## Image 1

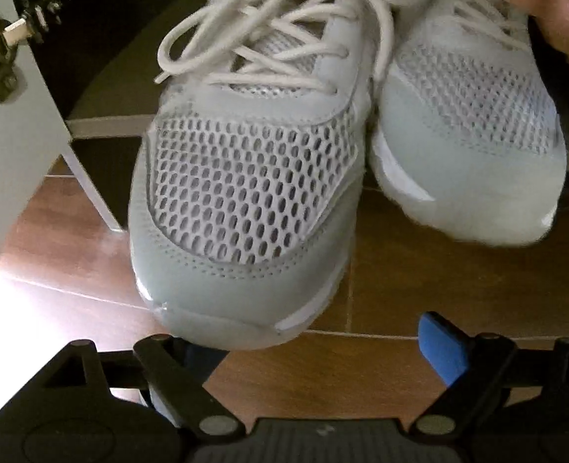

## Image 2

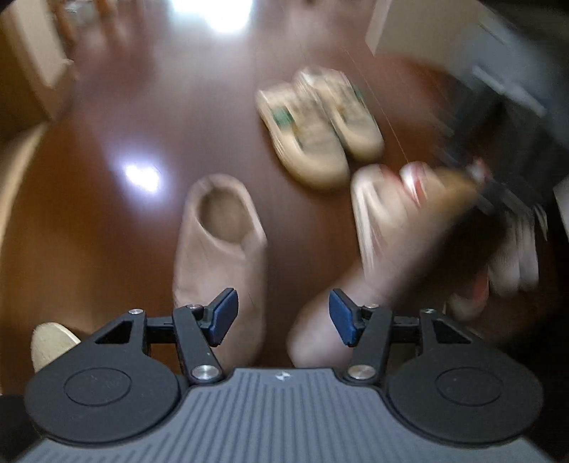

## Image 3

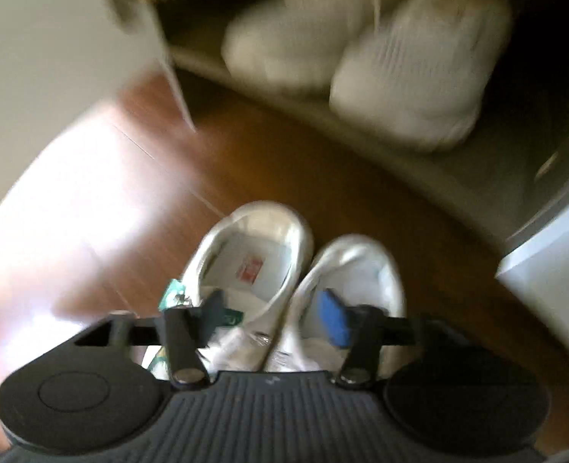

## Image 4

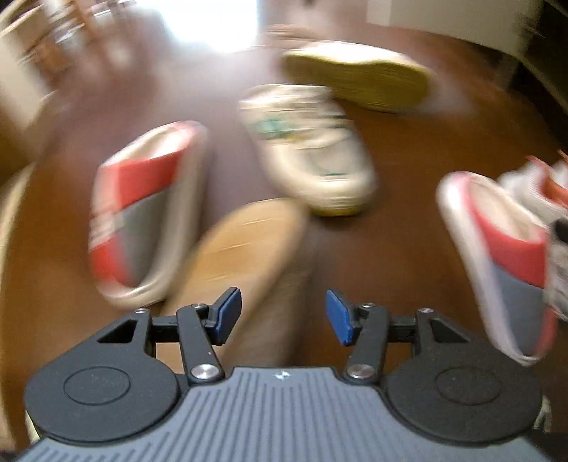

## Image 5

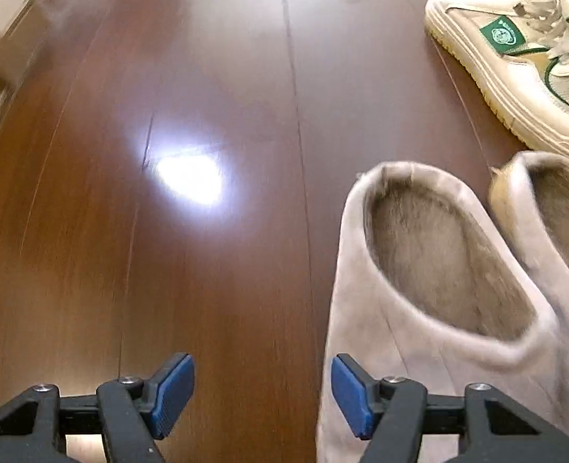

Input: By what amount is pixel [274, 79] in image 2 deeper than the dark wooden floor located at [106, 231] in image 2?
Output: 0.161 m
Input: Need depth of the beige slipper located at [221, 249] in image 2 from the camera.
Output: 0.310 m
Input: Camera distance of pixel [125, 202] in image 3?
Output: 0.510 m
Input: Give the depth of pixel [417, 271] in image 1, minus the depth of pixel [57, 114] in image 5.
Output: -0.143 m
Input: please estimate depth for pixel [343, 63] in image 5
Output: 0.349 m
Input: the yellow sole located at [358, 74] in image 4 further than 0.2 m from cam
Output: Yep
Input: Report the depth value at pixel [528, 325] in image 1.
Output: 0.247 m
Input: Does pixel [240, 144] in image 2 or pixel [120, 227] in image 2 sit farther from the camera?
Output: Pixel [240, 144] in image 2
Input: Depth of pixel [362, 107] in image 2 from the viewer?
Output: 0.376 m
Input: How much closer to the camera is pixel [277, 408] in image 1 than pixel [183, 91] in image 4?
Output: 0.232 m
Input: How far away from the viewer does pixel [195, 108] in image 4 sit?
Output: 0.437 m
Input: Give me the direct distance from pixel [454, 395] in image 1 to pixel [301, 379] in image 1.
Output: 0.198 m
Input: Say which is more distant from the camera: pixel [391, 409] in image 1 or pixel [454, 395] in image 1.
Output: Pixel [391, 409] in image 1
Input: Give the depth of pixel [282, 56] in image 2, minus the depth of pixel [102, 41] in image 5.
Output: 0.082 m
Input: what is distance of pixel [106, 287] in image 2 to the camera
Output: 0.335 m
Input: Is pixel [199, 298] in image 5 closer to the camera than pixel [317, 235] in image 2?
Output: Yep
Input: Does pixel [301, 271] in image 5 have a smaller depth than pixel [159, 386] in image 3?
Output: Nope
